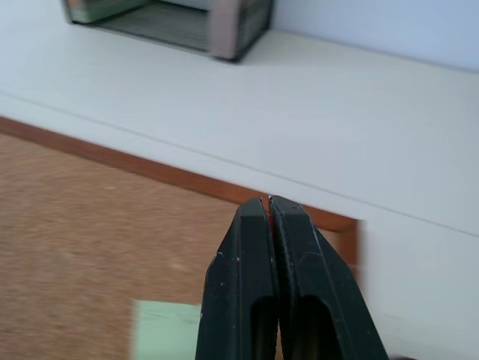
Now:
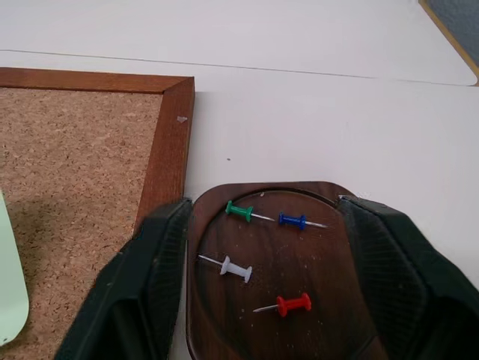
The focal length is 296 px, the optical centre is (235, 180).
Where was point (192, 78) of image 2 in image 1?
[357, 221]
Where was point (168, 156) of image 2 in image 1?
hidden
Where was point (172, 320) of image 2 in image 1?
on the gripper
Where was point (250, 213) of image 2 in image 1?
out of view
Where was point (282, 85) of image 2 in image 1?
[435, 238]
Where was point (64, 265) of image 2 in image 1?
out of view
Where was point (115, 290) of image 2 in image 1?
on the gripper
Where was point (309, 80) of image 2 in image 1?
[462, 238]
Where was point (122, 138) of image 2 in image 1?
hidden
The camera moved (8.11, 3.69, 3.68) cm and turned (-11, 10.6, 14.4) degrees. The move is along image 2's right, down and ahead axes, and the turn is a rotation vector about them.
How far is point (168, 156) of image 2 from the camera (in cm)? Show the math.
Match in image 1: hidden, so can't triangulate
Estimated depth ≈ 15.8 cm
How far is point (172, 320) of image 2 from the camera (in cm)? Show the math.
Match in image 1: it moves with the camera, so can't triangulate
Estimated depth ≈ 7.6 cm
